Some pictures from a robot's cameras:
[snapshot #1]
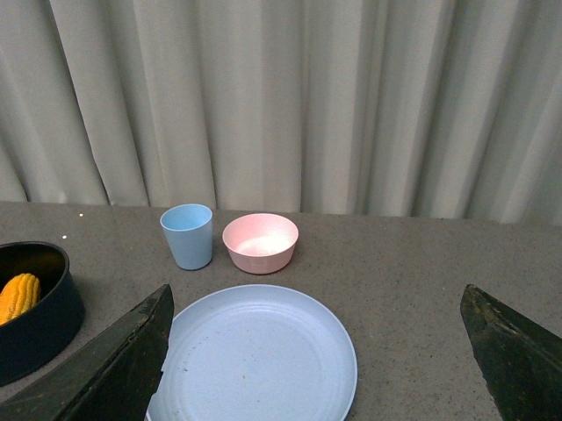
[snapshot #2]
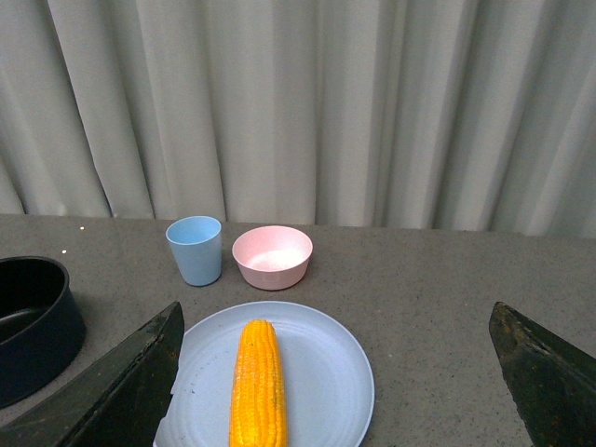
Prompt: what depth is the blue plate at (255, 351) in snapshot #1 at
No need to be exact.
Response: 41 centimetres

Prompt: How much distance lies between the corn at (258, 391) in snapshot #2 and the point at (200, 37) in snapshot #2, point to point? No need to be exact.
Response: 50 centimetres

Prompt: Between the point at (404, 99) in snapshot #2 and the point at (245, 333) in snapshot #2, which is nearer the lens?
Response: the point at (245, 333) in snapshot #2

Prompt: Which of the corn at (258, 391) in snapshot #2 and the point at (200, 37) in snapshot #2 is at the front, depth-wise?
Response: the corn at (258, 391) in snapshot #2

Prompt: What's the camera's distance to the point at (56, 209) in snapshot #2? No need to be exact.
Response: 74 centimetres

